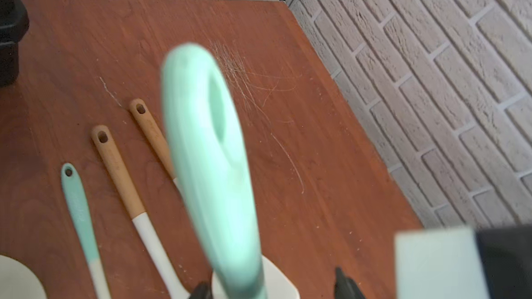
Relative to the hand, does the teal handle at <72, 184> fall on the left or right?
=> Left.
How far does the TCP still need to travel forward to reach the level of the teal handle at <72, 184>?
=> 22.2 centimeters.
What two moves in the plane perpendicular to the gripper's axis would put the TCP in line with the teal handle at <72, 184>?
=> Left 24.0 centimeters and down 13.8 centimeters.
